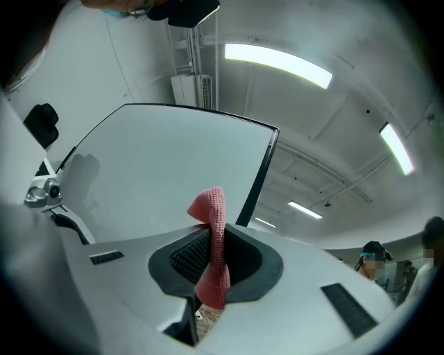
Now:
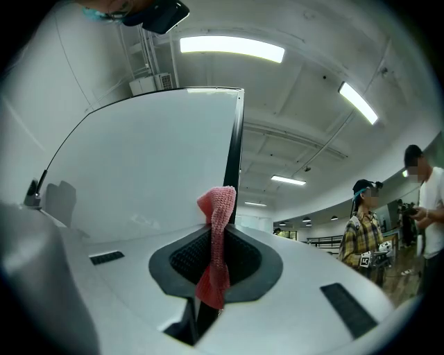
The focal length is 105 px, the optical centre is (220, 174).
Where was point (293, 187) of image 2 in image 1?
[309, 218]
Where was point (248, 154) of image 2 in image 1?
[272, 172]
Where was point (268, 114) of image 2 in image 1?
[303, 137]
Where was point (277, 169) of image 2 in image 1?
[297, 194]
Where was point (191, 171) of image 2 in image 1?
hidden
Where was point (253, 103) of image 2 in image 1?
[289, 123]
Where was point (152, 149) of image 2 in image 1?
[169, 197]
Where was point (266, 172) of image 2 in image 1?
[285, 194]
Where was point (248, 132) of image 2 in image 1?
[278, 151]
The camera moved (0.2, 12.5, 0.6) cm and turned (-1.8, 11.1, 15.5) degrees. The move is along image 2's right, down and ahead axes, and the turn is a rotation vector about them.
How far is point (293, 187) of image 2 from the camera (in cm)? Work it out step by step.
Match in image 1: (309, 218)
Lens distortion: too large to triangulate
Estimated depth ≈ 415.3 cm
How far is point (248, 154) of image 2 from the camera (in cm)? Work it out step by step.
Match in image 1: (272, 172)
Lens distortion: small
With the camera's turn undone = (272, 172) rotated by (1.8, -11.1, -15.5) degrees = (246, 159)
Parallax in y = 159 - 154 = 5 px, too small to triangulate
Estimated depth ≈ 331.1 cm
